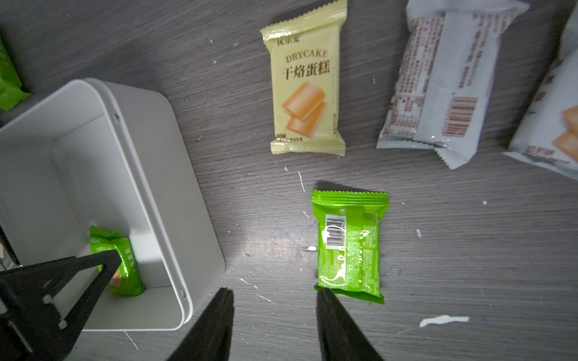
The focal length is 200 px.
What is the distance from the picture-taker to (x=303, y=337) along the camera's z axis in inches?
7.99

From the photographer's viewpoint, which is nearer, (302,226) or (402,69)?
(402,69)

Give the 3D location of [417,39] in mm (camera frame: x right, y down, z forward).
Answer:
(78, -75, 115)

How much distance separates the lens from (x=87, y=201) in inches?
9.13

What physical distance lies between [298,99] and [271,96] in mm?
29

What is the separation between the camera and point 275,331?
0.694ft

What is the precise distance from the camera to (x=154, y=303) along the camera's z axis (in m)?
0.205

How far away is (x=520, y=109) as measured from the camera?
12.0 cm

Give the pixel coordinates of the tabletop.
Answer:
(469, 250)

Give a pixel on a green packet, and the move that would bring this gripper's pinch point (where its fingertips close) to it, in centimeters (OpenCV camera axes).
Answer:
[349, 247], offset (5.1, -0.4, 5.8)

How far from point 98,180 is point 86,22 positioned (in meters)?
0.142

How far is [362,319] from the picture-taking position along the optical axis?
18.1 centimetres

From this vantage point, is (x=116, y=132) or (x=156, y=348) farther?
(x=156, y=348)

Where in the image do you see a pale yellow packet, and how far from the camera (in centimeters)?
[307,84], 13.5 centimeters

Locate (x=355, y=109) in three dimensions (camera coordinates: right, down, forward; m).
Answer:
(0.053, -0.048, 0.144)

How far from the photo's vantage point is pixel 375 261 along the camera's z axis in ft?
0.494

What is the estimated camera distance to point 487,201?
135mm

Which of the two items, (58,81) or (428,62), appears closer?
(428,62)

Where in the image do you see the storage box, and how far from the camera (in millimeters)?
(150, 174), 137 millimeters

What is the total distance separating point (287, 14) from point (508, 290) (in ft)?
0.785

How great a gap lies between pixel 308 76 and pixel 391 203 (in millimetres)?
105
